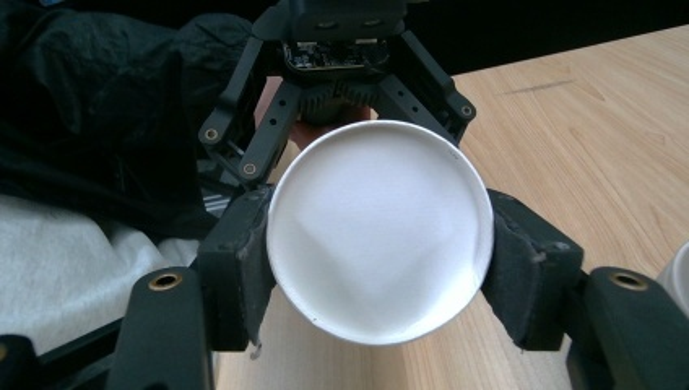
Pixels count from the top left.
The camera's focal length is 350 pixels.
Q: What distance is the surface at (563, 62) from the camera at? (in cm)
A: 44.9 cm
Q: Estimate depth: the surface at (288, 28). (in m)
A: 0.160 m
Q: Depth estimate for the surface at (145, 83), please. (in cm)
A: 28.1 cm
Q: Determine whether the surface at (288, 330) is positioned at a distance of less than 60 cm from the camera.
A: yes
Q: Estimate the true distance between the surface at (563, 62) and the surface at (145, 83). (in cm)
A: 47.7 cm
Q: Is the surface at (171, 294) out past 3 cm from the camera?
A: yes
